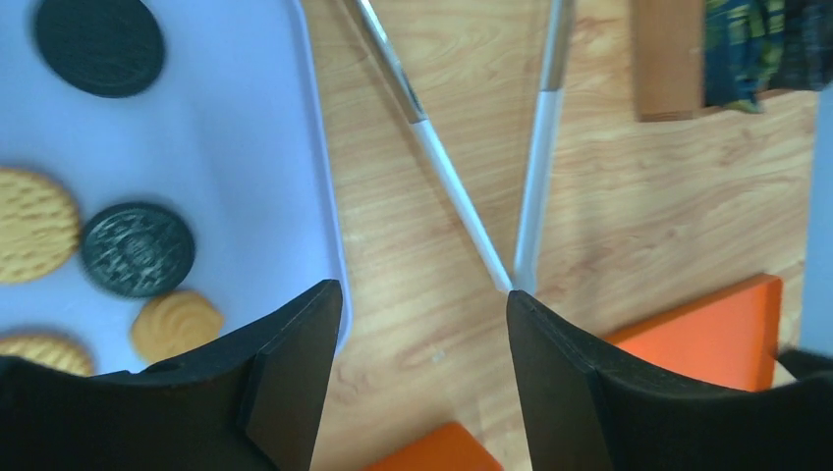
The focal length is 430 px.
Question: How far is the fingertip position from the swirl cookie at x=50, y=350? (in centimetres) Digits only.
Answer: 17.5

Question: I need to know whether the lilac tray at x=206, y=146 is less than 30 cm from the hand's fingertips. True or false?
Answer: True

Question: Quick one: fingertip distance to the golden cookie at x=38, y=211? (in centimetres) Digits only.
Answer: 16.6

